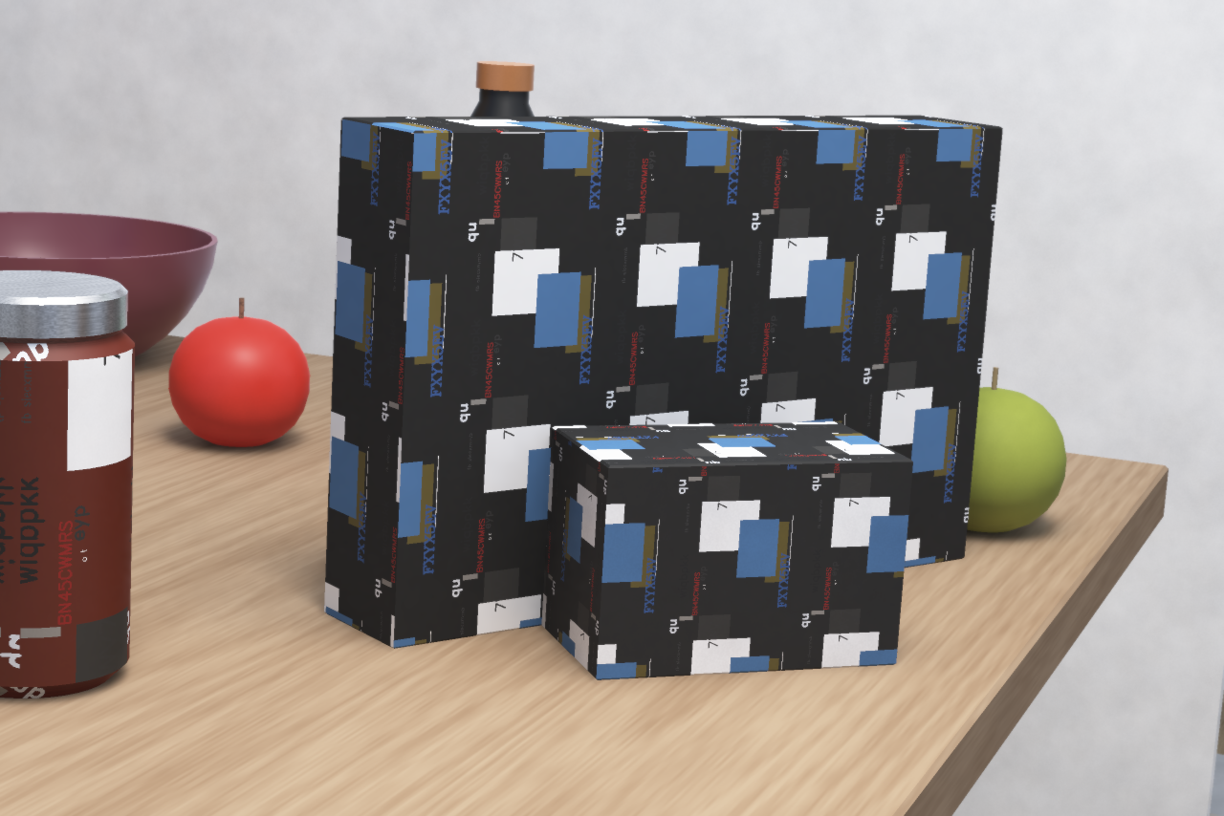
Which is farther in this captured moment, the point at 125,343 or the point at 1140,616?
the point at 1140,616

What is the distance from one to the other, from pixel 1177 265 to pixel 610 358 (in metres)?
0.762

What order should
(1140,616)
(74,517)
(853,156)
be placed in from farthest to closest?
1. (1140,616)
2. (853,156)
3. (74,517)

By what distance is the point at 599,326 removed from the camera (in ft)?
2.965

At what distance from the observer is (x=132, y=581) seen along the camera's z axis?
3.095 feet

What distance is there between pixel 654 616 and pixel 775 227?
0.180 m

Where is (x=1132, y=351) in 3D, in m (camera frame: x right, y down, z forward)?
(0.346, -0.038, 1.591)

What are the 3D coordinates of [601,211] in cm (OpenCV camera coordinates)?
(-0.4, -7.3, 89.4)

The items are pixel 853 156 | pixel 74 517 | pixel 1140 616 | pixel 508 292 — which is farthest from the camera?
pixel 1140 616

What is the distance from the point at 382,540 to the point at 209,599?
0.090 metres

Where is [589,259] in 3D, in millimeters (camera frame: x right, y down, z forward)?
(-8, -56, 895)

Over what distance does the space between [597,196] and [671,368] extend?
0.260 feet

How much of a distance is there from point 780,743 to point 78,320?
27.0 centimetres

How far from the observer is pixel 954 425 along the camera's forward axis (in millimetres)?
1031

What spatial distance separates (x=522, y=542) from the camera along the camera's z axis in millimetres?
902

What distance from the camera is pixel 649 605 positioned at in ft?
2.801

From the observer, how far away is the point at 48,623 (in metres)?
0.791

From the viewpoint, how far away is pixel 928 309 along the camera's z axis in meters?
1.008

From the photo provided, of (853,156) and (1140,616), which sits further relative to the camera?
(1140,616)

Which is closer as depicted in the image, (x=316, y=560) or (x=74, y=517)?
(x=74, y=517)

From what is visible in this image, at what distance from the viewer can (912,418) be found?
39.94 inches

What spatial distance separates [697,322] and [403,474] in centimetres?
14.1

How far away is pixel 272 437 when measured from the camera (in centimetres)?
117.4
